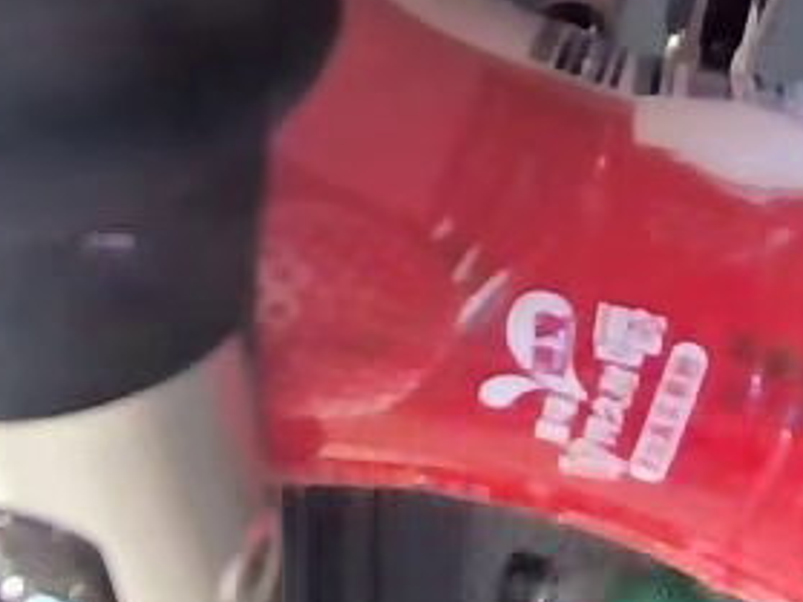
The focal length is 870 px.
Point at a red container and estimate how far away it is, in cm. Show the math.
Position in the image: (718, 335)
Edges: (564, 521), (684, 100)
Span in the image = √((684 - 564)² + (521 - 100)²) = 438 px
Real span ≈ 4.6 cm
Depth = focal length · real span / span in the image = 870 · 4.6 / 438 = 9.1 cm
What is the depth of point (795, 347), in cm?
8.9
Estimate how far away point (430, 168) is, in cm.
8.5
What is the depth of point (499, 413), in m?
0.089
